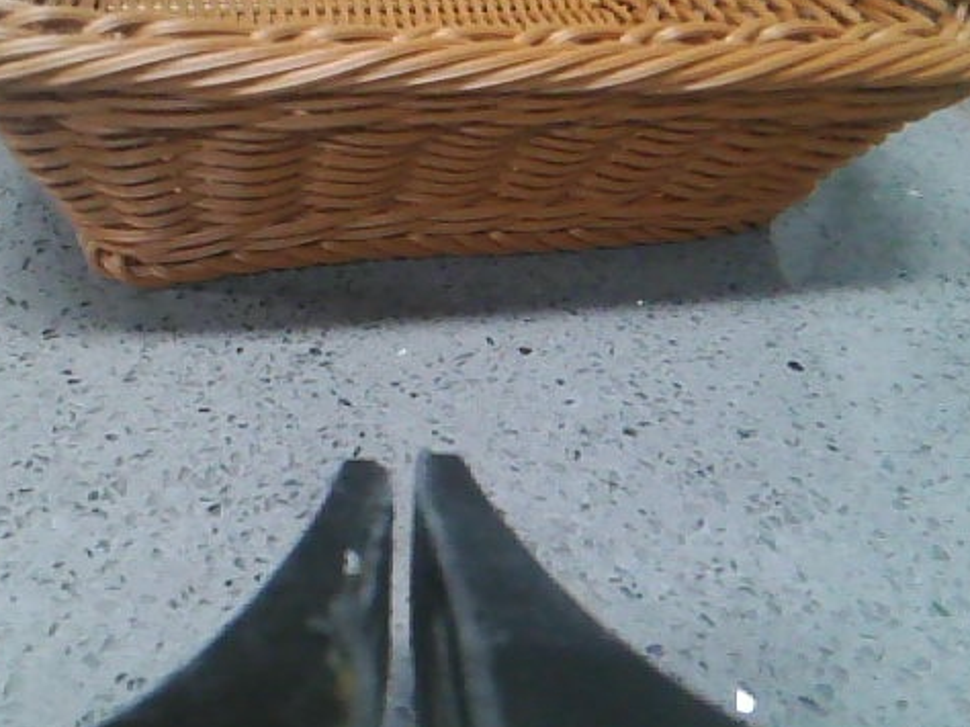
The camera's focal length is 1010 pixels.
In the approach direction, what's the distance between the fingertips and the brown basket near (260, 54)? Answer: about 7.2 centimeters
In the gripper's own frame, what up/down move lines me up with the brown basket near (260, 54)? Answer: 5.0 centimeters up
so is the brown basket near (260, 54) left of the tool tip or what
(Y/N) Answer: Y
